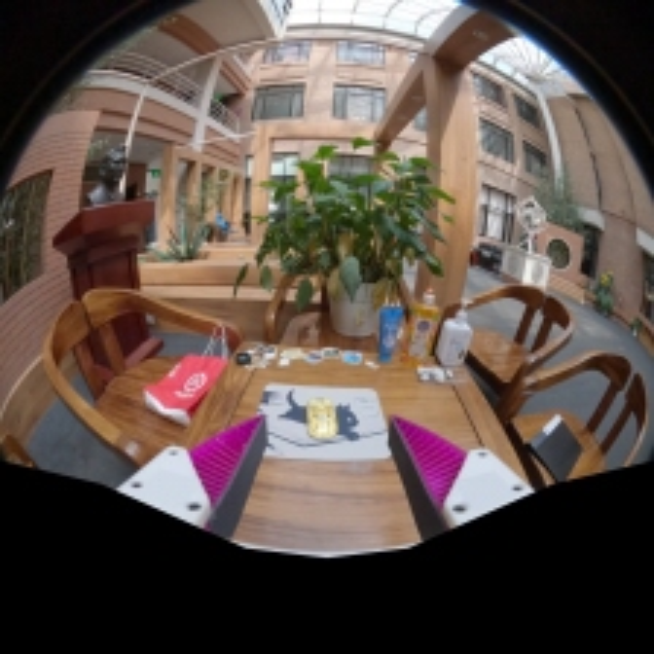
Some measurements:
closest to cam between the spot at pixel [439, 159] and the spot at pixel [290, 494]? Use a full sentence.

In this photo, of the spot at pixel [439, 159] and the spot at pixel [290, 494], the one closer to the camera is the spot at pixel [290, 494].

What distance is the spot at pixel [220, 316] from the camera at? A rough figure will do. Use a full sentence.

The spot at pixel [220, 316] has a depth from the camera of 1.73 m.

In terms of distance from the camera, by what margin does the spot at pixel [381, 252] exceed the spot at pixel [506, 410]? A rough figure will do. Use a full sentence.

Behind the spot at pixel [506, 410], at a greater camera distance, sits the spot at pixel [381, 252], by 0.29 m.

Tell me how far into the scene the spot at pixel [173, 179] sits, measured from the camera. A rough figure will do. Use a full sentence.

Relative to the camera, the spot at pixel [173, 179] sits at a depth of 3.75 m.

How far does the spot at pixel [439, 159] sit from the spot at pixel [506, 410]? A rough figure will do. Use a full sentence.

In the real scene, the spot at pixel [506, 410] and the spot at pixel [439, 159] are separated by 1.57 m, point to point.

The spot at pixel [497, 436] is how far from the camera? A rough figure will do. Use a full sentence.

In camera coordinates, the spot at pixel [497, 436] has a depth of 0.42 m.

